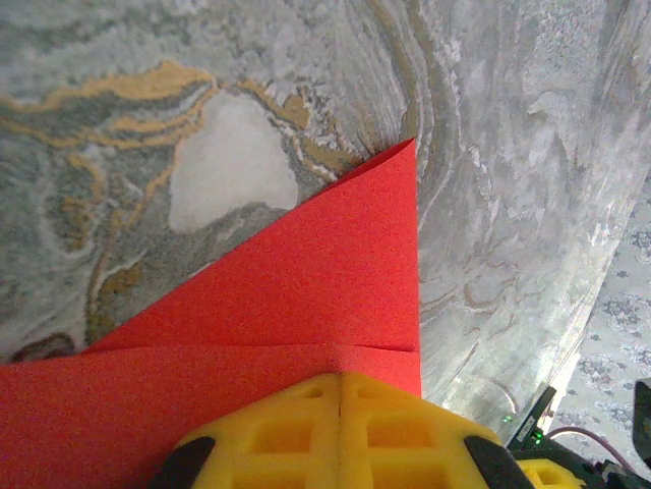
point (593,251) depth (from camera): 358 millimeters
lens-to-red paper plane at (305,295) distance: 72 millimeters
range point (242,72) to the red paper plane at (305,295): 38 millimeters
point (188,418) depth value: 61 millimeters
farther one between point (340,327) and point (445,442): point (340,327)
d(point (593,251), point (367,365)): 351 millimeters
